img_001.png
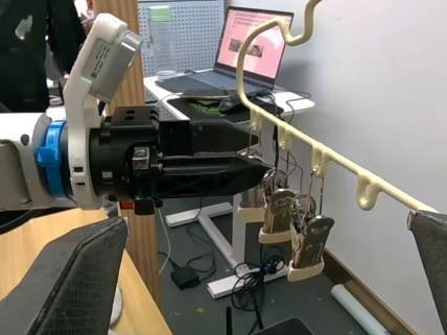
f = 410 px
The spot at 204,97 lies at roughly 49 inches from the camera.
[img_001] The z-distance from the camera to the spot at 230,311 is 40 inches.
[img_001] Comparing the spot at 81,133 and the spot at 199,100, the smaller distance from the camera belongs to the spot at 81,133.
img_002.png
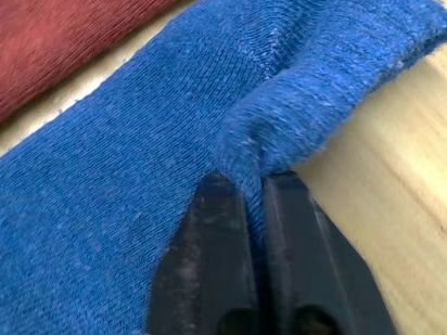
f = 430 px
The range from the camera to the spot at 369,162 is 4 inches.
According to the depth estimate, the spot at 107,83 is 4 inches from the camera.
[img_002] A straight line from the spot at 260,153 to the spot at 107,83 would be 2 inches long.
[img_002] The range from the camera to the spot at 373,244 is 4 inches.
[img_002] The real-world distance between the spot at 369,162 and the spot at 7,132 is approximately 4 inches.
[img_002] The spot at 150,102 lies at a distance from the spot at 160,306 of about 2 inches.
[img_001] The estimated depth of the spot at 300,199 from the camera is 9 inches.
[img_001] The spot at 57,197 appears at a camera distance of 10 inches.
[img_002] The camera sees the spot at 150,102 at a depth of 4 inches.
